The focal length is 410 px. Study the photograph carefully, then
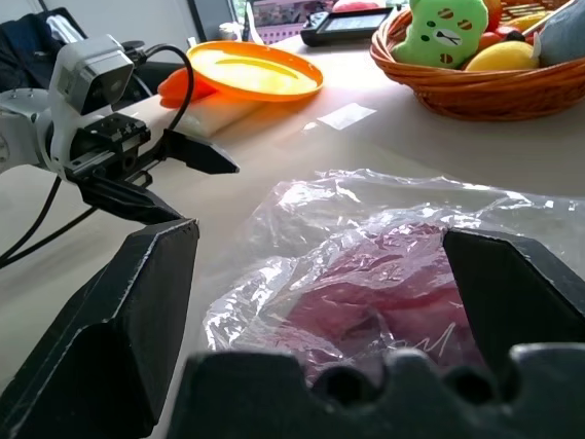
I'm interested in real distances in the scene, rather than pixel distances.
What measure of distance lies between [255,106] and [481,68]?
0.27m

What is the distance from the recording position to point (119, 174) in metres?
0.29

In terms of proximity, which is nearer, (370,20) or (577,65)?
(577,65)

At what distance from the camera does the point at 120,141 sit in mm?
288

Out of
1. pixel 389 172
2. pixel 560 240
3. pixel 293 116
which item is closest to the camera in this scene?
pixel 560 240

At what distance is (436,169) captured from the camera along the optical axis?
0.30 meters

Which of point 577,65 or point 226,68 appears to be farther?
point 226,68

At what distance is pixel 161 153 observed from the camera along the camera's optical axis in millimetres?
329

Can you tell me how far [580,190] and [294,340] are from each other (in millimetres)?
192

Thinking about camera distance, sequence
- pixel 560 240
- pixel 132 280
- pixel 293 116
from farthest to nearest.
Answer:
pixel 293 116
pixel 560 240
pixel 132 280

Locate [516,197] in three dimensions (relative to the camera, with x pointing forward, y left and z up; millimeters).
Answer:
(245, -136, 13)

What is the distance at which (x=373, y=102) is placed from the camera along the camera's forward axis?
0.44m

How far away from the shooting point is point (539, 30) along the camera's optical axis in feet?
1.06

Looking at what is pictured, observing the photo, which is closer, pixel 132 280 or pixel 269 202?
pixel 132 280

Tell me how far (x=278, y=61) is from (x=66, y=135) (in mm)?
368

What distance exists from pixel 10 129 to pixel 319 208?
0.756 feet

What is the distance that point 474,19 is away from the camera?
365 millimetres

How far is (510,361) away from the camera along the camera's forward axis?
0.173 feet

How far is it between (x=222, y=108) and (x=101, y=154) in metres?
0.23

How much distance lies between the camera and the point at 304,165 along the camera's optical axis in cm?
36.7

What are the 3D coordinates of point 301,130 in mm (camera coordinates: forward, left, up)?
(438, -10, 96)

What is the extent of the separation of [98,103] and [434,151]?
252 mm

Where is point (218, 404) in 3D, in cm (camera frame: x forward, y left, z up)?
(4.5, 0.8, -2.0)
